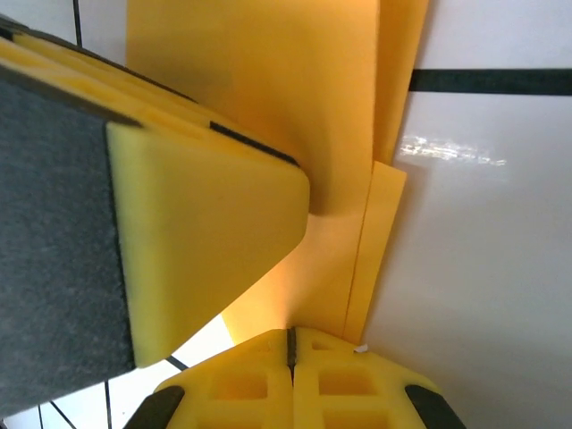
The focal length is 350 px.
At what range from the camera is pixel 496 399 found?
2.66 inches

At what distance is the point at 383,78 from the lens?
6.6cm

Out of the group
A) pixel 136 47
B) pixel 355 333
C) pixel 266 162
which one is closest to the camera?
pixel 266 162

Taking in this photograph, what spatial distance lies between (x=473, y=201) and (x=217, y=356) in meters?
0.059

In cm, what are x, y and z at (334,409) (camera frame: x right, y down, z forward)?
(0.8, 3.1, 5.7)

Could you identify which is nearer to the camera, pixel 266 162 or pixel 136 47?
pixel 266 162

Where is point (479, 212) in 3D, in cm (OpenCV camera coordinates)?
(3.5, -0.1, 6.3)

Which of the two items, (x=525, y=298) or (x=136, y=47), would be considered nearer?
(x=525, y=298)

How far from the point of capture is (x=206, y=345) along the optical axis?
4.66 inches

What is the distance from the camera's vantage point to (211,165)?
0.047m

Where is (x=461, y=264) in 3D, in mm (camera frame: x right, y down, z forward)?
(33, 9, 67)

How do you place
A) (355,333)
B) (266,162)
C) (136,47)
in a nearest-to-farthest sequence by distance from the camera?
(266,162)
(355,333)
(136,47)

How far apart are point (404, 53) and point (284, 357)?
0.209ft

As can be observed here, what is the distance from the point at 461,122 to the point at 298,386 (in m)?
0.055

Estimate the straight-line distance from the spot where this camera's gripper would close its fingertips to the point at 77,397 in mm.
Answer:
176

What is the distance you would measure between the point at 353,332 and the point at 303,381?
0.023 m

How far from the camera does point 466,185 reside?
64 millimetres

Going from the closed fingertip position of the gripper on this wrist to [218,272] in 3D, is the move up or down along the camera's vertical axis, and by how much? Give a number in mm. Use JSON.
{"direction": "up", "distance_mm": 26}

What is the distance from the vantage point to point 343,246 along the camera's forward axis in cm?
7.8

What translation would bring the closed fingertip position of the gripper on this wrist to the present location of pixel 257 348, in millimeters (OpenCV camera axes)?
(-8, -6, -15)

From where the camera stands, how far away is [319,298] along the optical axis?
8.5cm

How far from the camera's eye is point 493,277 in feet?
0.209

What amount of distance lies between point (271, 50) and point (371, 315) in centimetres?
6.4

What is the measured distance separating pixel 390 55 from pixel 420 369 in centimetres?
6.4

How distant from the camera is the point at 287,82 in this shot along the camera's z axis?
0.079 metres

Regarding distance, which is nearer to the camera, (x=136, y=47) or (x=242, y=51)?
(x=242, y=51)

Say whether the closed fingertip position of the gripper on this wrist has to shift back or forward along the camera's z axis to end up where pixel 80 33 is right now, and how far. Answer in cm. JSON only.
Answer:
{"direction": "forward", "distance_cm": 3.5}
